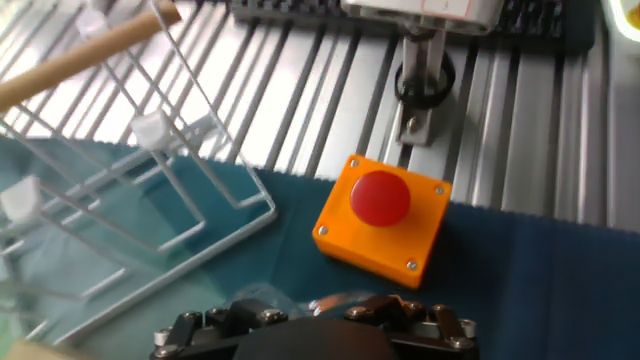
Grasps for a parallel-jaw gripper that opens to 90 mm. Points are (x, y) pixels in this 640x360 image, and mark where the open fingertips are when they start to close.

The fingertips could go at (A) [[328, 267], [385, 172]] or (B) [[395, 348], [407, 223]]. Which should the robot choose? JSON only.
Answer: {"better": "A", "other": "finger_hits_object"}

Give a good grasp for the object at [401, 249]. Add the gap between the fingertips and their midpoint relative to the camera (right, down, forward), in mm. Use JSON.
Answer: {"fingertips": [[372, 285], [388, 174]], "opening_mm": 89, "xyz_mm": [43, 38, 338]}

